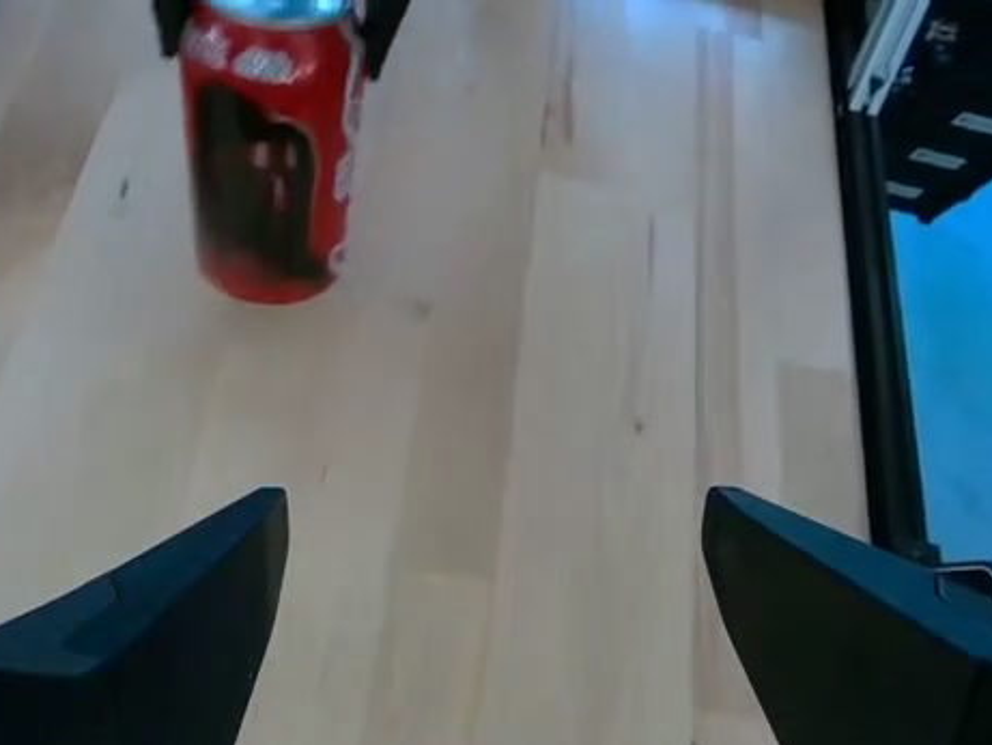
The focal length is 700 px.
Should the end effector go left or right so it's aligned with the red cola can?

left

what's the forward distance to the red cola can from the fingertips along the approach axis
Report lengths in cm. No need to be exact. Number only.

15

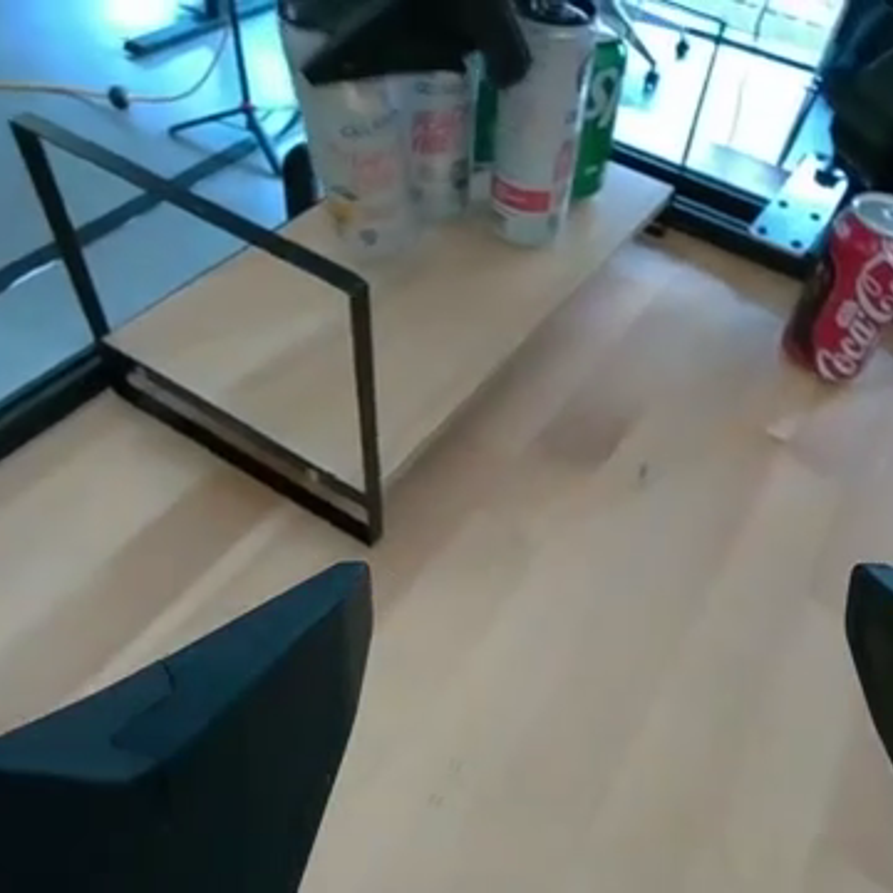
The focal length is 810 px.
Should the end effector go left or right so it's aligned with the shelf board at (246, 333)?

left

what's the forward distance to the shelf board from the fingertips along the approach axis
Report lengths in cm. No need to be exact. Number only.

38

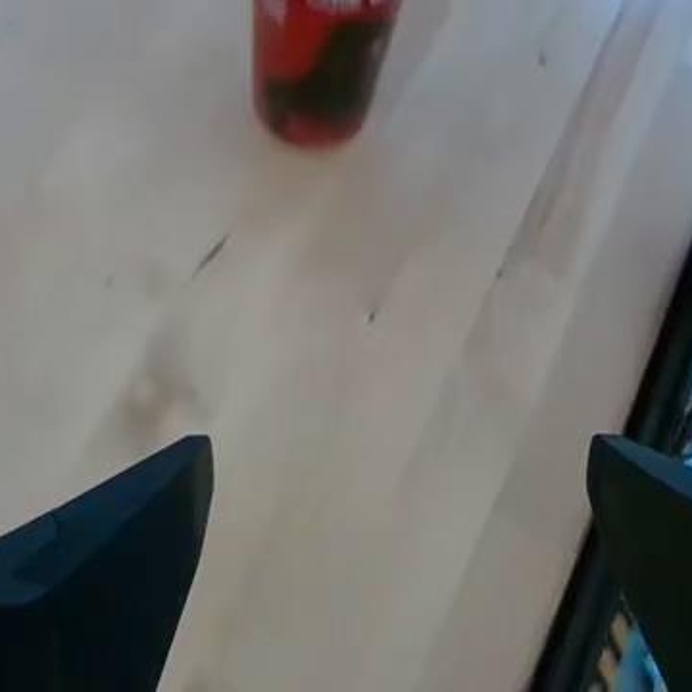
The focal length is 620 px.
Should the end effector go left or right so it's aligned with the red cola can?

left

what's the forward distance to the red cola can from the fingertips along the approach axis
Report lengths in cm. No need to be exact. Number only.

20

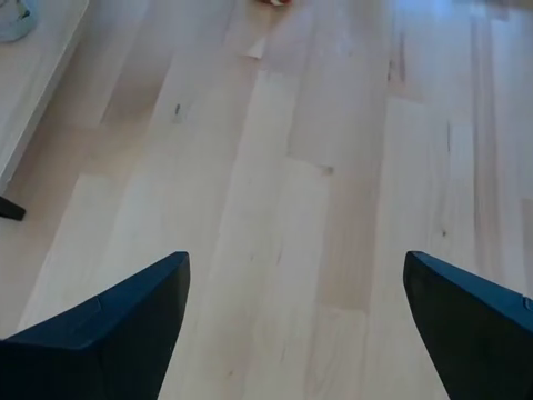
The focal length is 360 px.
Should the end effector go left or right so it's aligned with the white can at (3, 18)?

left

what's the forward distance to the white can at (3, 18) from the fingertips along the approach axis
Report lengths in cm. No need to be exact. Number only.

24

